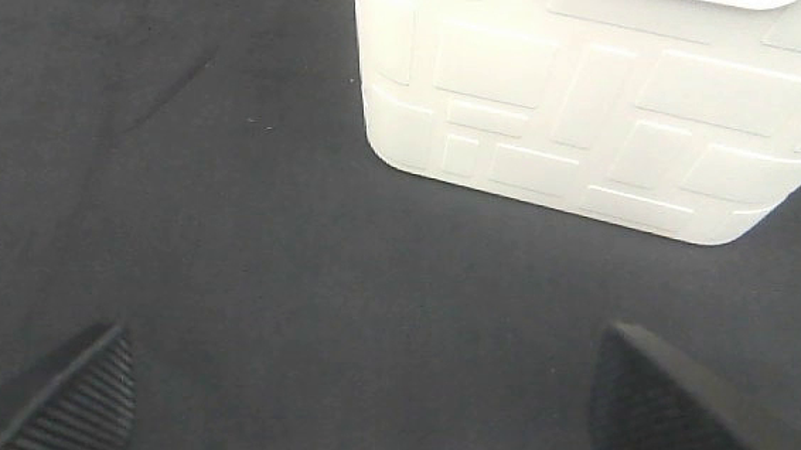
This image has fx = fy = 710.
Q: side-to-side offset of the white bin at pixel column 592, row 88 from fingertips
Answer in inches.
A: right: 4 in
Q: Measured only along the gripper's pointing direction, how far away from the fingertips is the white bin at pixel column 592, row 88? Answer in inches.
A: 7 in
